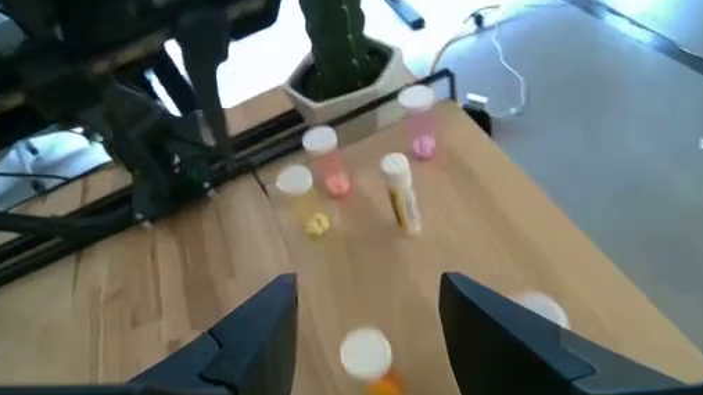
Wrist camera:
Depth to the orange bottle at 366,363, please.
0.230 meters
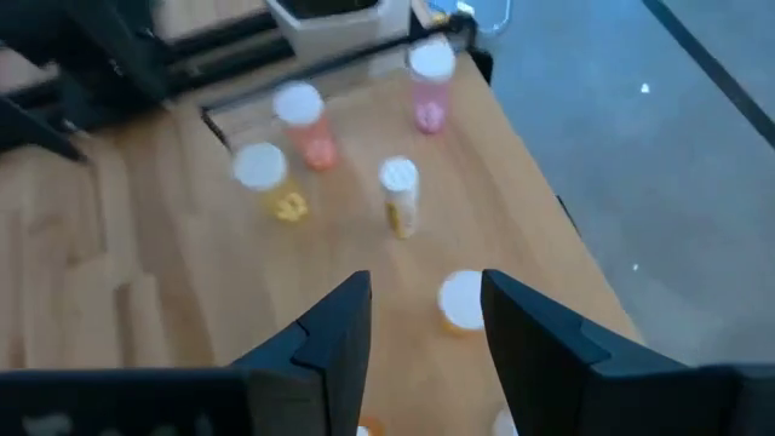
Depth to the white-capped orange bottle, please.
0.178 meters
